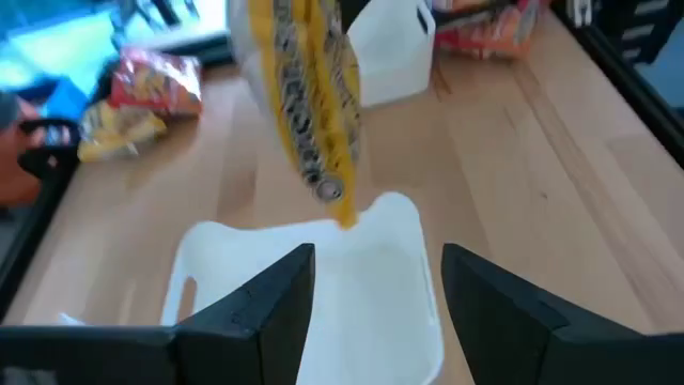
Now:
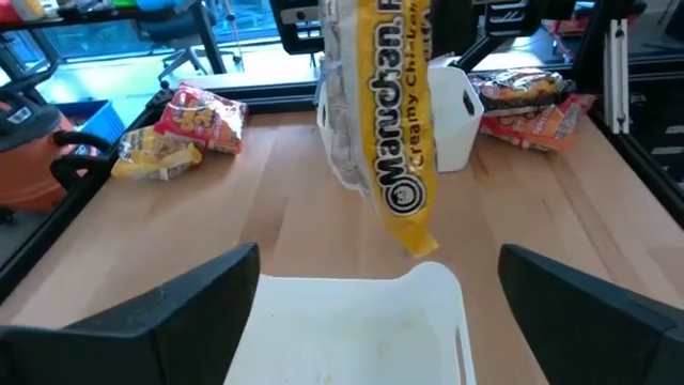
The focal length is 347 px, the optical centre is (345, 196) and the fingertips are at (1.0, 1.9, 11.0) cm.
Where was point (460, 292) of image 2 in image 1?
[418, 220]
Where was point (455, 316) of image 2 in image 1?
[417, 240]
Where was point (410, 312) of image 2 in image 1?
[381, 240]
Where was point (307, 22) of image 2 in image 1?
out of view
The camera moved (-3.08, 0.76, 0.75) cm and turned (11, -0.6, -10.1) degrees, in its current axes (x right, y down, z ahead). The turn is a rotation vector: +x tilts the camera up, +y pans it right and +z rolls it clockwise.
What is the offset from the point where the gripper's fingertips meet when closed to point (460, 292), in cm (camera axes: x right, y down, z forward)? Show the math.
In image 1: (418, 220)
Lens distortion: small
Corrected for the turn = (418, 220) rotated by (-11, 0.6, 10.1) degrees = (413, 302)
Parallax in x = 413 − 460 = -47 px
Pixels from centre = 413 − 345 = 68 px
Depth = (focal length × move right − pixels from centre × move ahead) / parallax = (347 × (-3.08) − 68 × 0.75) / (-47) = (-1068.76 − 51) / (-47) = -1119.76 / (-47) = 23.8 cm
Right of the camera = (x − centre x) × depth / focal length = (460 − 345) × 23.8 / 347 = 7.9 cm
Down from the camera = (y − centre y) × depth / focal length = (292 − 196) × 23.8 / 347 = 6.6 cm
Offset = (right, down, depth) − fingertips = (7.9, 6.6, 23.8) − (1.0, 1.9, 11.0) = (6.9, 4.7, 12.8) cm
Between the fingers? no
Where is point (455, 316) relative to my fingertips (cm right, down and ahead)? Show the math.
In image 1: (417, 240)
Lens distortion: small
Corrected for the turn = (417, 240) rotated by (-11, 0.6, 10.1) degrees = (409, 323)
Parallax in x = 409 − 455 = -46 px
Pixels from centre = 409 − 345 = 64 px
Depth = (focal length × move right − pixels from centre × move ahead) / parallax = (347 × (-3.08) − 64 × 0.75) / (-46) = (-1068.76 − 48) / (-46) = -1116.76 / (-46) = 24.3 cm
Right of the camera = (x − centre x) × depth / focal length = (455 − 345) × 24.3 / 347 = 7.7 cm
Down from the camera = (y − centre y) × depth / focal length = (316 − 196) × 24.3 / 347 = 8.4 cm
Offset = (right, down, depth) − fingertips = (7.7, 8.4, 24.3) − (1.0, 1.9, 11.0) = (6.7, 6.5, 13.3) cm
Between the fingers? no
